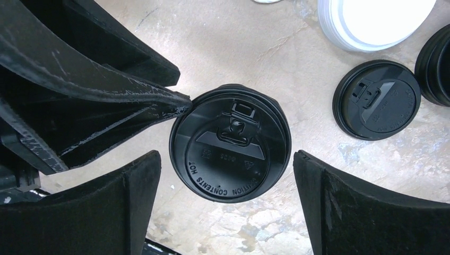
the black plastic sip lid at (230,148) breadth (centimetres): 8.7
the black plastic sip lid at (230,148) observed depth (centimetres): 16.2
